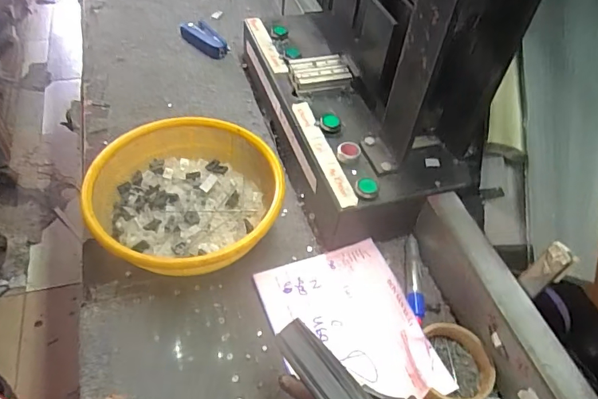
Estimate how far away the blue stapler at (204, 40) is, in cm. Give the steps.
Edge pixels: (181, 24), (226, 55)
True span ~ 10.5 cm
Span in the image = sqrt((226 - 181)**2 + (55 - 24)**2) = 55 px
Focal length ~ 450 px
Depth = focal length * true span / span in the image = 450 * 10.5 / 55 = 85.9 cm
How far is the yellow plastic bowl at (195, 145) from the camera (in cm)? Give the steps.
Edge pixels: (80, 196), (284, 196)
True span ~ 25.9 cm
Span in the image = 284 - 80 = 204 px
Depth = focal length * true span / span in the image = 450 * 25.9 / 204 = 57.1 cm
